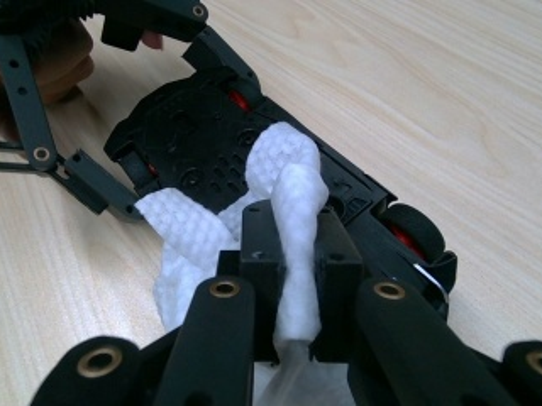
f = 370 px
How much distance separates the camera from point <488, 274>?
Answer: about 0.144 m
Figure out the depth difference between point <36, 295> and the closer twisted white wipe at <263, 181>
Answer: about 0.047 m
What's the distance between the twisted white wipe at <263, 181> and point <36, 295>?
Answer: about 0.116 m
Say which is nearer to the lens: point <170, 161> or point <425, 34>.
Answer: point <170, 161>
